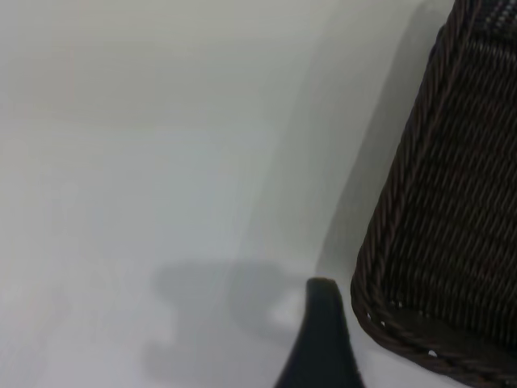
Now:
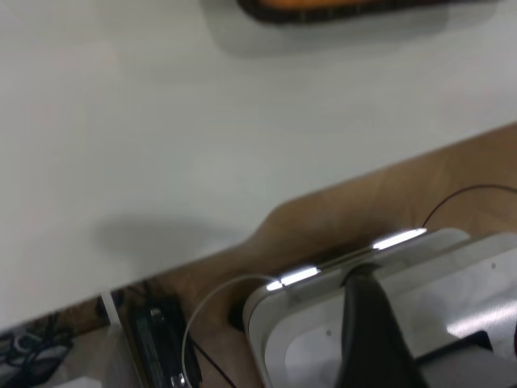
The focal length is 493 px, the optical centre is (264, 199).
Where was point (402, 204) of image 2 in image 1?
out of view
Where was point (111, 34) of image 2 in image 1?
[308, 259]
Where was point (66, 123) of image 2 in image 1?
[226, 347]
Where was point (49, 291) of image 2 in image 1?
out of view
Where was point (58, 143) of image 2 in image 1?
[209, 368]
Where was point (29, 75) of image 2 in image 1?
[206, 281]
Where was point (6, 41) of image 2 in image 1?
[196, 238]
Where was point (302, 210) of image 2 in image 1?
out of view
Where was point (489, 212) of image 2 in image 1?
out of view
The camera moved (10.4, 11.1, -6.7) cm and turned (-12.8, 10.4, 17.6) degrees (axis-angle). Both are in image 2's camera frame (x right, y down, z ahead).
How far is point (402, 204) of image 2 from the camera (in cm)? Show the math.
Same point in image 1: out of view, so can't triangulate
Depth by eye ≈ 140.1 cm
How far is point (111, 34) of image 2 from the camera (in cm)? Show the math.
Same point in image 1: (308, 259)
Lens distortion: small
Without the rotation = (308, 259) rotated by (12.8, -10.4, -17.6) degrees = (218, 147)
Parallax in y = 147 − 34 = 113 px
Pixels from centre = 147 − 199 = -52 px
Depth = (focal length × move down − pixels from centre × move ahead) / parallax = (493 × 11.1 − (-52) × (-6.7)) / 113 = (5472.3 − 348.4) / 113 = 5123.9 / 113 = 45.3 cm
